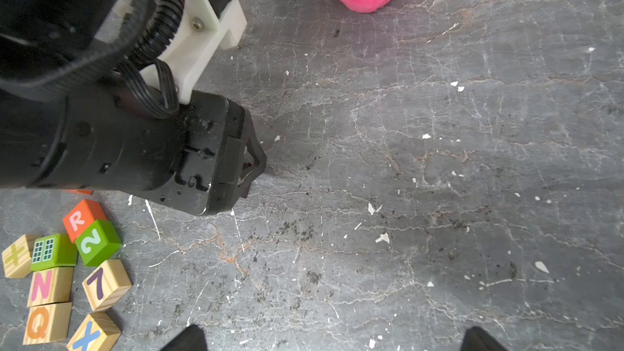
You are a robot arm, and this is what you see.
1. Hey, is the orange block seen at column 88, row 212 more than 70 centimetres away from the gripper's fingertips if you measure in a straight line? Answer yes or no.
No.
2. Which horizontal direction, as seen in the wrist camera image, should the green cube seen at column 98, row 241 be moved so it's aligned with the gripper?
right
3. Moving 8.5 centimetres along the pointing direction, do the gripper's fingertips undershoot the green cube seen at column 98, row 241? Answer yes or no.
Yes.
